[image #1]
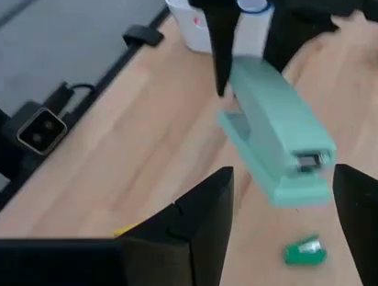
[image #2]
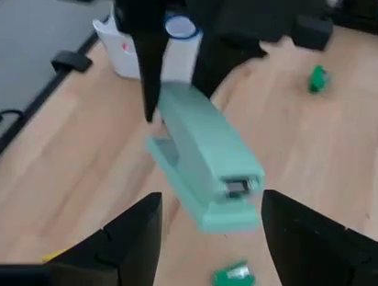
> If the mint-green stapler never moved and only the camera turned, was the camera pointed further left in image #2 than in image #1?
no
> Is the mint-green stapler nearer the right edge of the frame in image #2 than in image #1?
no
